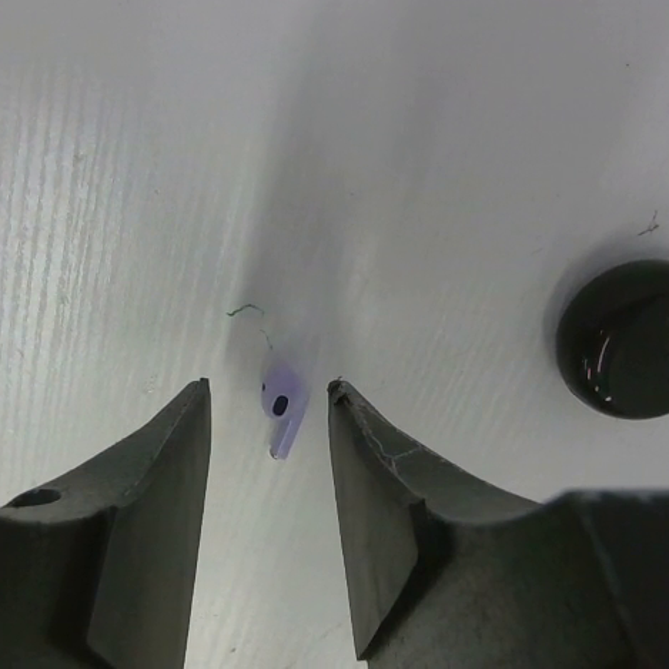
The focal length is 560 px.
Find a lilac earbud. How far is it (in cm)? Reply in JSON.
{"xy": [284, 394], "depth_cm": 17.6}
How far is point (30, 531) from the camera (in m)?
0.04
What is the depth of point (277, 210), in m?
0.16
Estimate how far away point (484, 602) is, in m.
0.05
